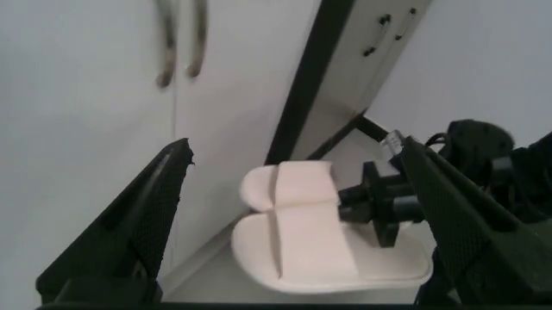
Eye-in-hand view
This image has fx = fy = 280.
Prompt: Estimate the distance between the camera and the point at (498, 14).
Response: About 101.9cm

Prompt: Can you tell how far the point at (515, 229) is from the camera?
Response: About 7.8cm

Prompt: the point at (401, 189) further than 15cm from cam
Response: Yes

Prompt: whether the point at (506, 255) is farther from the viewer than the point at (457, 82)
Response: No

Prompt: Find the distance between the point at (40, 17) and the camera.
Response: About 18.7cm

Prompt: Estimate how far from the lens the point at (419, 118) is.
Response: About 134.1cm

